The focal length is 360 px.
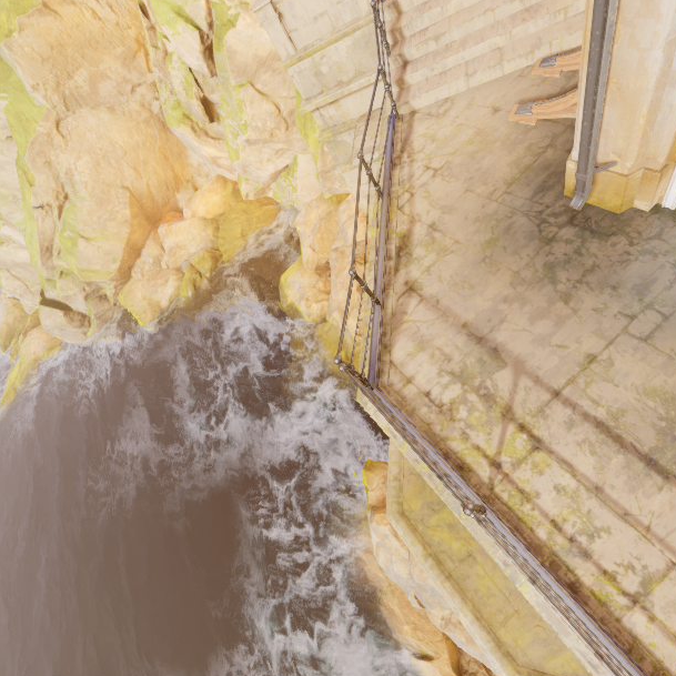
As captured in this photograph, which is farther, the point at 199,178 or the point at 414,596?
the point at 199,178

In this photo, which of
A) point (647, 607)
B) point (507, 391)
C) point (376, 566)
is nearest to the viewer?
point (647, 607)

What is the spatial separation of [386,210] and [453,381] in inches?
128

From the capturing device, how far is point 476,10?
21.1ft

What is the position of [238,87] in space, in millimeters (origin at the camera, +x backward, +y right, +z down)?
(-14636, -4165, -10477)

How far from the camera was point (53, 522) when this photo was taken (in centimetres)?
2075

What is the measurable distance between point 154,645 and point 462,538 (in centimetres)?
1441

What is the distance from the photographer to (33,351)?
1111 inches

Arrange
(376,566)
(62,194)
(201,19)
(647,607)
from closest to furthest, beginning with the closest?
(647,607) → (376,566) → (201,19) → (62,194)

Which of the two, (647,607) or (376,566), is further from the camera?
(376,566)

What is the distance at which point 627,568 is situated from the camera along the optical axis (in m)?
3.16

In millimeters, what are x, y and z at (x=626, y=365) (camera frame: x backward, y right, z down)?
(-3755, 3036, 287)

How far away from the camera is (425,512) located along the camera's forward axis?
9.09 m

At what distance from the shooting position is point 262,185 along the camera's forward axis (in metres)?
21.0

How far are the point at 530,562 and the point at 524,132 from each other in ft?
19.4

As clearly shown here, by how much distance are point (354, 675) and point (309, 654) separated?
1.69 metres

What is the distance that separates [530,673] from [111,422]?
76.8 feet

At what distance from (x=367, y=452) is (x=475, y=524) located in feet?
34.2

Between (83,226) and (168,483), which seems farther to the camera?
(83,226)

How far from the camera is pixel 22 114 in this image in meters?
17.0

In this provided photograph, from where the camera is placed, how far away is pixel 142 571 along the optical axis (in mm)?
16451

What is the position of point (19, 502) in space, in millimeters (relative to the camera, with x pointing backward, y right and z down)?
(-23132, -20683, 10639)

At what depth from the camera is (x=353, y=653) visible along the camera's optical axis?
11437 millimetres
